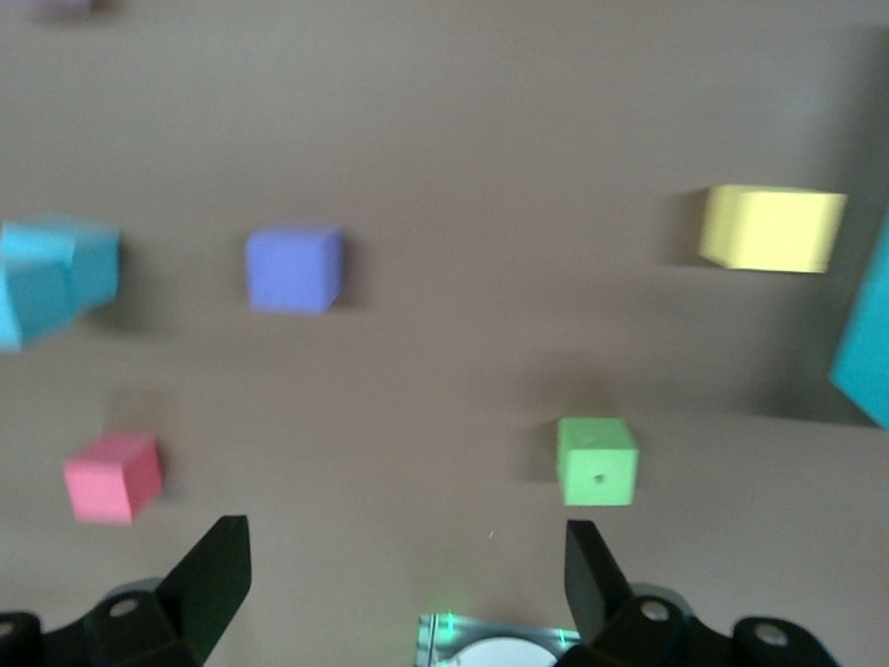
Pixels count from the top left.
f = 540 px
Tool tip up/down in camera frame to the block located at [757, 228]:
up
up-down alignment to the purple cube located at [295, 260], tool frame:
8.8cm up
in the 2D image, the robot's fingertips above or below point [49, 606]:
above
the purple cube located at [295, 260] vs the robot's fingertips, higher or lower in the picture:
higher
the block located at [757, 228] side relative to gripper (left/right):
right
